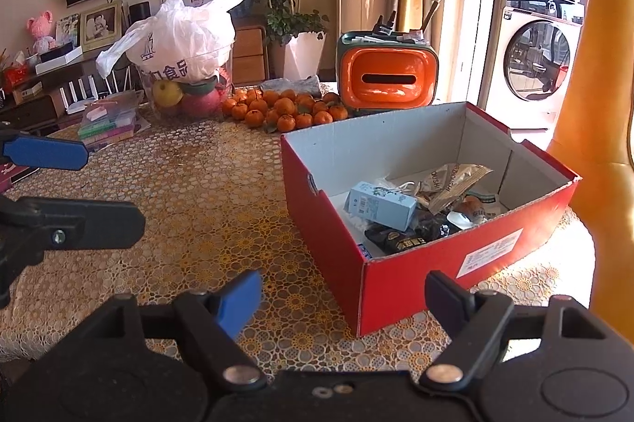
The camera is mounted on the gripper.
1. Does the small carton located at column 383, row 206 lie closer to the camera than the orange desk organizer located at column 386, row 75, or farther from it?
closer
2. In the image, should the orange desk organizer located at column 386, row 75 move up or down to reach the red box located at column 324, row 160?
down
3. In the camera image, is the orange desk organizer located at column 386, row 75 up or down from the small carton located at column 383, row 206?
up
